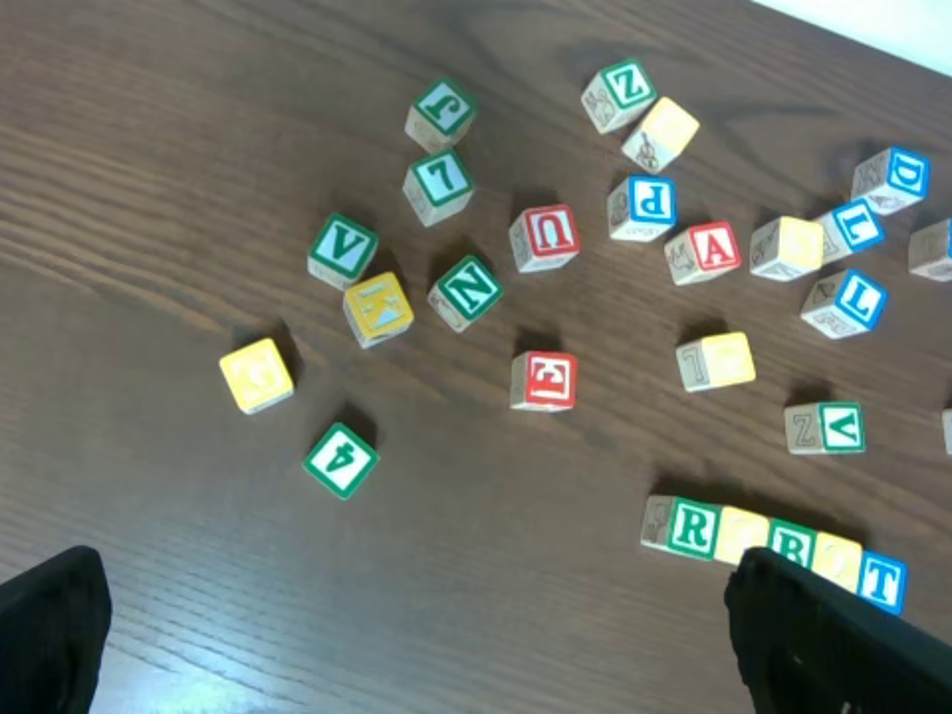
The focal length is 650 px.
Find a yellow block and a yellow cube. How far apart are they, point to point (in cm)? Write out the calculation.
Yellow block: pixel (746, 526), depth ≈ 36.5 cm
Yellow cube: pixel (256, 373), depth ≈ 34.0 cm
Gap across the image ≈ 28.7 cm
Depth gap = 36.5 − 34.0 = 2.5 cm
Straight-line distance = √(gap across the image² + depth gap²) = √(28.7² + 2.5²) = 28.8 cm
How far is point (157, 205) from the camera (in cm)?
37.8
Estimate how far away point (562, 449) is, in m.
0.39
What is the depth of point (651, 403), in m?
0.40
